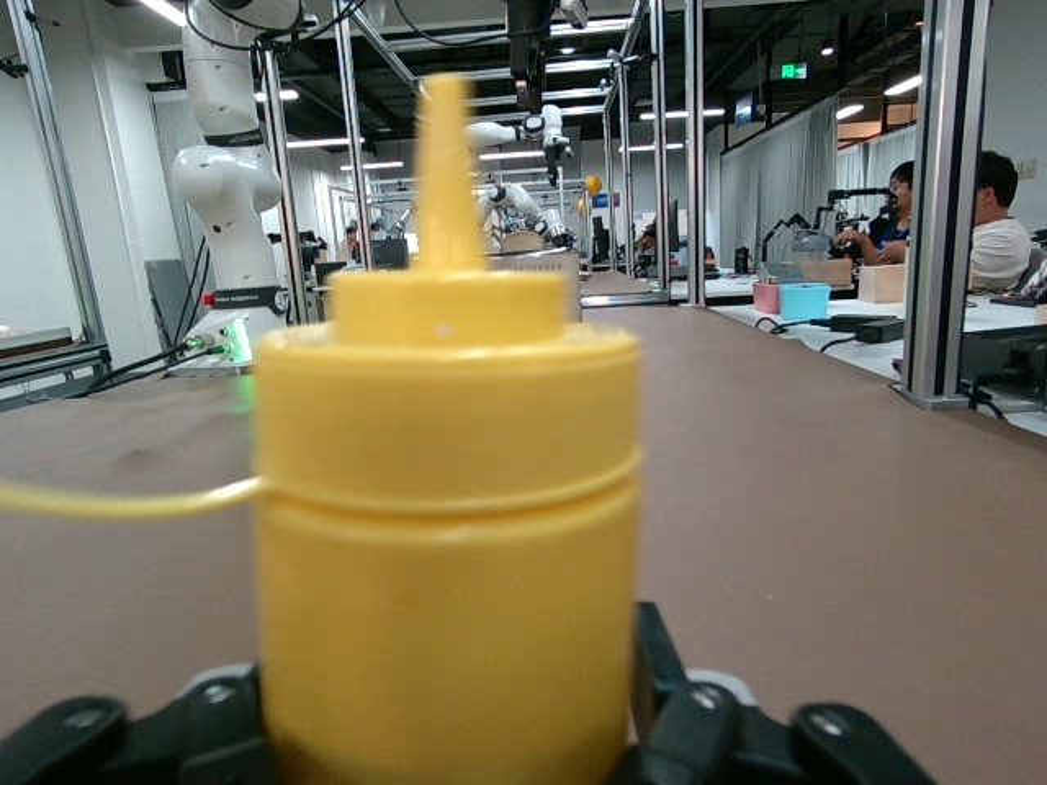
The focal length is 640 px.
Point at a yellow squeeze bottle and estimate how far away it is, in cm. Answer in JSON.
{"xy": [449, 453], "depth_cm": 8.6}
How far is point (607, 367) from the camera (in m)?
0.096
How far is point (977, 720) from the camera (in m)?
0.230
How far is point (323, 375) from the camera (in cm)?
8.5
